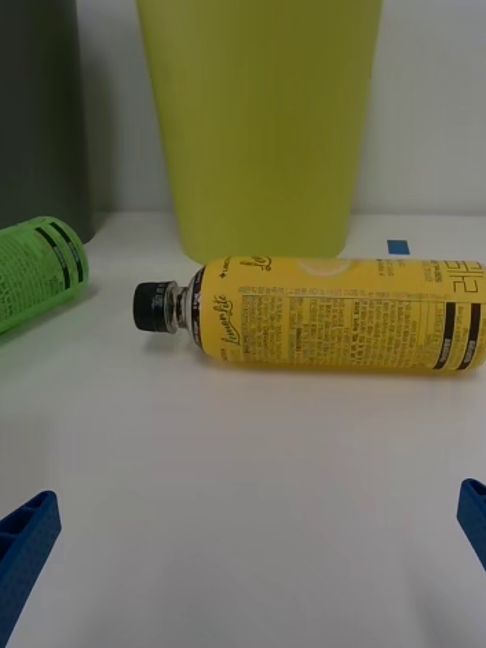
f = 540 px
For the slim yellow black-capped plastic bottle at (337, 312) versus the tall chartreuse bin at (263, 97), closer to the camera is the slim yellow black-capped plastic bottle.
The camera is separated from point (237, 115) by 15.7 inches.
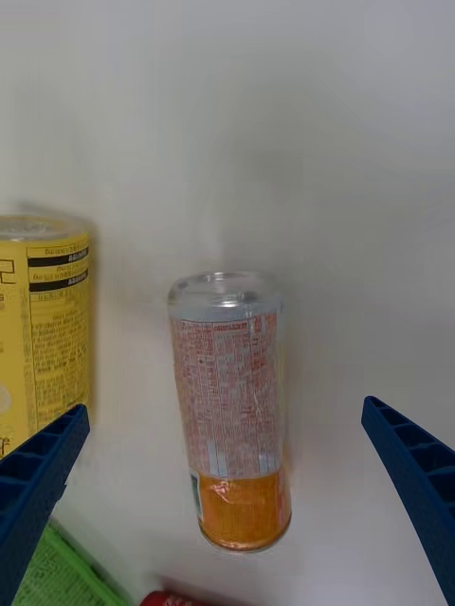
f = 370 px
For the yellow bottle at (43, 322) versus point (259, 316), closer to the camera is point (259, 316).
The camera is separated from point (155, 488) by 10.9 inches.
